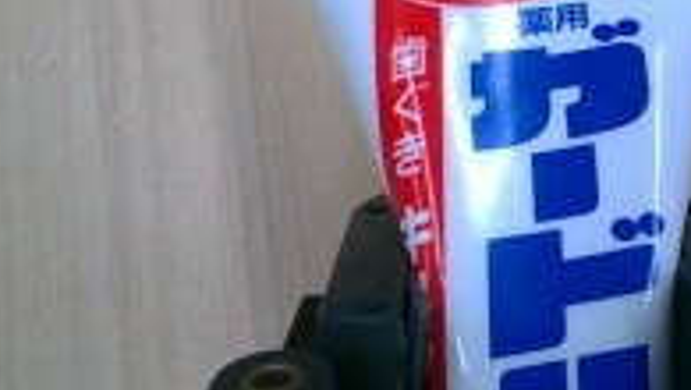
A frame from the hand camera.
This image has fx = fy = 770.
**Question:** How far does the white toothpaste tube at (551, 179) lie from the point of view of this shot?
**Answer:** ~0.075 metres.

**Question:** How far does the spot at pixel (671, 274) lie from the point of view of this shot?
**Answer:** ~0.077 metres.

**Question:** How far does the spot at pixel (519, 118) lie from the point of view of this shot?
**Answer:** ~0.074 metres.

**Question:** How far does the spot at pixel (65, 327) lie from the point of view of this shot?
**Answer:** ~0.139 metres.

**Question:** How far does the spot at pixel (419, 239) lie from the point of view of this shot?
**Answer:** ~0.079 metres.

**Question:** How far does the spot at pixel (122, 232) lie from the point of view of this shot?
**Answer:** ~0.142 metres.

